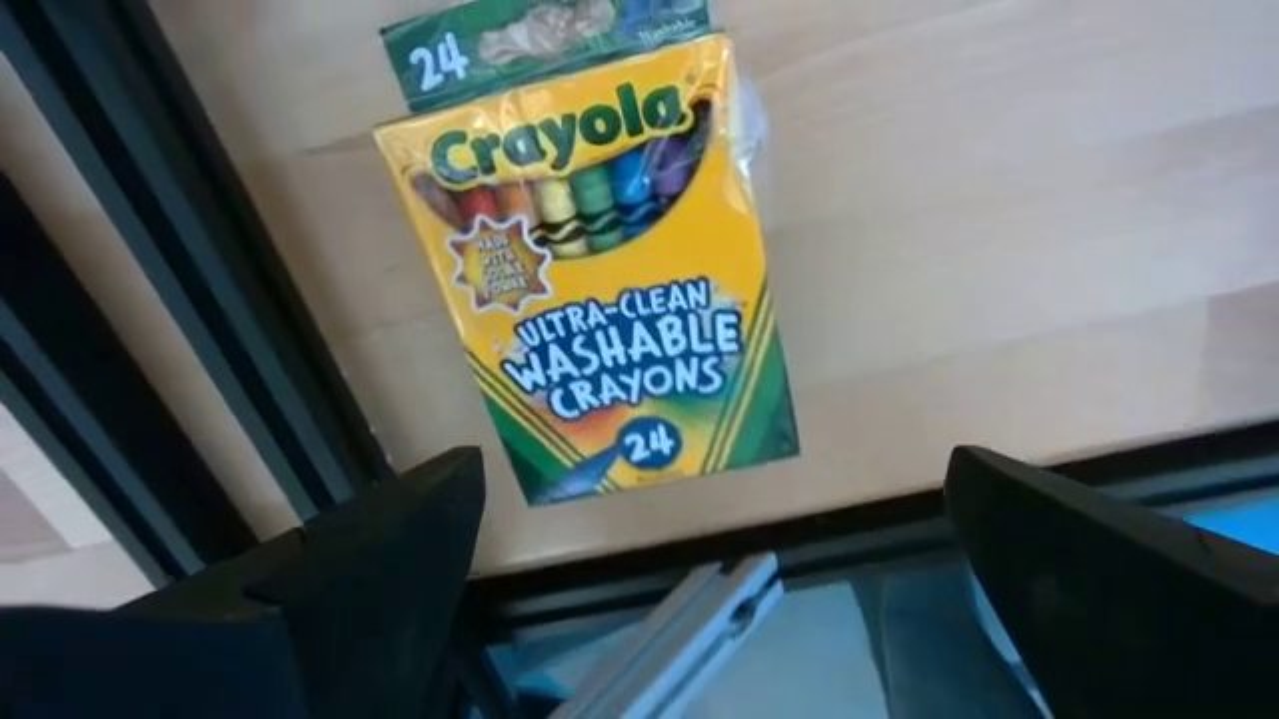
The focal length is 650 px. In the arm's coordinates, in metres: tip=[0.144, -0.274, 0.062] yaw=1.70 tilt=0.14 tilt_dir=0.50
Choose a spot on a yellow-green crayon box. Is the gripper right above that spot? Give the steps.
Yellow-green crayon box: at (590, 260)
Spot straight below the gripper: (681, 366)
Gap right in the picture: about -0.020 m
Gap up in the picture: about 0.025 m
Picture right, in the arm's axes = (cos(yaw), sin(yaw)) = (cos(1.70), sin(1.70)) = (-0.129, 0.992)
Picture up, in the arm's axes = (-sin(yaw), cos(yaw)) = (-0.992, -0.129)
Move = gap right * picture right + gap up * picture up = -0.020 * (-0.129, 0.992) + 0.025 * (-0.992, -0.129) = (-0.022, -0.023) m
New position = tip + move = (0.144, -0.274) + (-0.022, -0.023) = (0.122, -0.297) m
Distance to move = sqrt((-0.022)^2 + (-0.023)^2) = 0.032 m
Lined up (within 0.02 m)? 0.032 >= 0.02, so no
